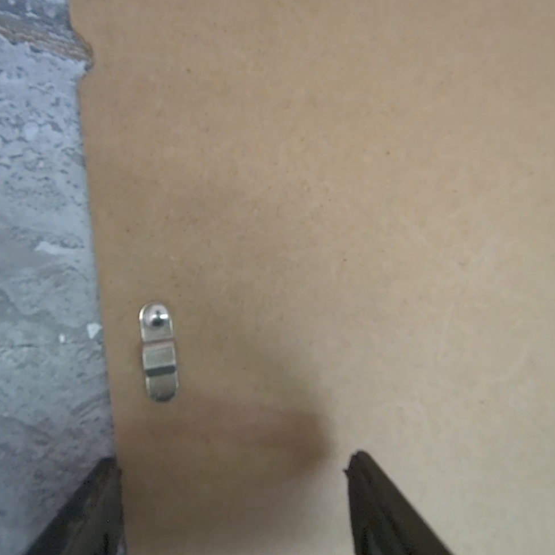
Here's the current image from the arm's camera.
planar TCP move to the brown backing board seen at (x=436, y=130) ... 2 inches right, 3 inches up
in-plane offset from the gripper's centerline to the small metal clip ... 1 inch left, 1 inch up
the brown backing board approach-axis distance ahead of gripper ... 2 inches
